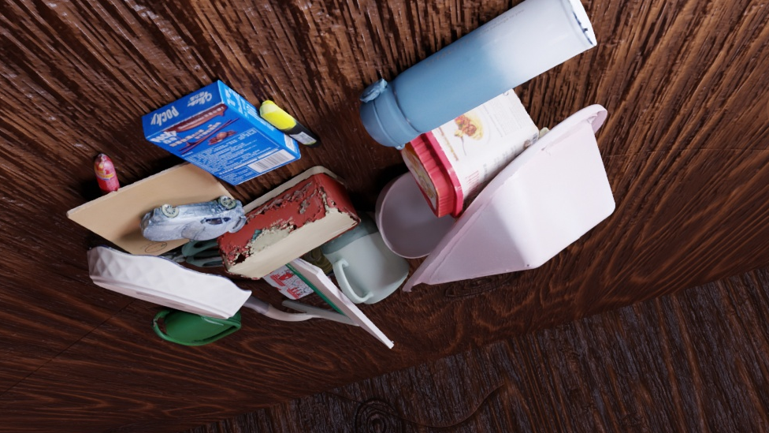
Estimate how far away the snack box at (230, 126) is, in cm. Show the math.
Endpoints: (142, 117), (300, 157)
Physical size ≈ 15.9 cm
Apparent size = √((300 − 142)² + (157 − 117)²) = 163 px
Focal length ≈ 720 px
Depth = focal length × physical size / apparent size = 720 × 15.9 / 163 = 70.2 cm
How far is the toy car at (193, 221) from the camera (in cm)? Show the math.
Endpoints: (140, 228), (245, 214)
Physical size ≈ 12.0 cm
Apparent size = √((245 − 140)² + (228 − 214)²) = 106 px
Depth = focal length × physical size / apparent size = 720 × 12.0 / 106 = 81.5 cm
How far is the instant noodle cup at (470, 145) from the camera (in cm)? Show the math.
Endpoints: (419, 188), (533, 121)
Physical size ≈ 14.2 cm
Apparent size = √((533 − 419)² + (188 − 121)²) = 132 px
Depth = focal length × physical size / apparent size = 720 × 14.2 / 132 = 77.5 cm
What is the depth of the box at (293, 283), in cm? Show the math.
Endpoints: (273, 287), (326, 259)
Physical size ≈ 9.7 cm
Apparent size = √((326 − 273)² + (287 − 259)²) = 60 px
Depth = focal length × physical size / apparent size = 720 × 9.7 / 60 = 116.4 cm
